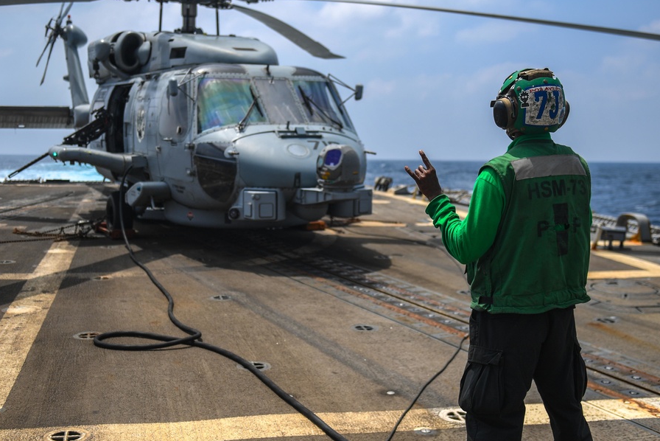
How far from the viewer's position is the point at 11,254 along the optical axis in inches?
398

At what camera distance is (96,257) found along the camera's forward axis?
33.3ft

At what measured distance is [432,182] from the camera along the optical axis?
3.35 m

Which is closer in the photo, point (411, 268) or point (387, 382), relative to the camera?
point (387, 382)

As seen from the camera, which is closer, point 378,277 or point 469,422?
point 469,422

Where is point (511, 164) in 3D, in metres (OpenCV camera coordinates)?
(0.82, -0.25, 3.19)

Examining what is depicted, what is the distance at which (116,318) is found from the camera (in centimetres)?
685

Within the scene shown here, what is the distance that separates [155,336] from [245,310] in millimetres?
1415

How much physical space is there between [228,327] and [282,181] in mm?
3441

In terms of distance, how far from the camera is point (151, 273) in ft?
29.8

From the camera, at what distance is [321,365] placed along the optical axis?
5.73 meters

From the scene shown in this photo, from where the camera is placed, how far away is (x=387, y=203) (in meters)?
19.6

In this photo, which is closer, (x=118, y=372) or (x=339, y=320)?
(x=118, y=372)

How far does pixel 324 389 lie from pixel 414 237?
327 inches

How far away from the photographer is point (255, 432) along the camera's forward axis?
14.4ft

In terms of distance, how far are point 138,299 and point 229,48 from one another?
18.2 feet

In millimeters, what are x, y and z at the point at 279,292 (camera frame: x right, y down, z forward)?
(-593, 845, 8325)

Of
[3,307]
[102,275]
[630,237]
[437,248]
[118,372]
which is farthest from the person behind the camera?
[630,237]

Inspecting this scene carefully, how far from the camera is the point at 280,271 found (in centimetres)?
965

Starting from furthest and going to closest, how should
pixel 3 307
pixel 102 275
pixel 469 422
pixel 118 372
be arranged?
pixel 102 275 → pixel 3 307 → pixel 118 372 → pixel 469 422

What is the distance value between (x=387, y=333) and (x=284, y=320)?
106 cm

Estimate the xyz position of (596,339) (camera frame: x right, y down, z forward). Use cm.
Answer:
(258, 115, 683)

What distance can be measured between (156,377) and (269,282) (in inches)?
142
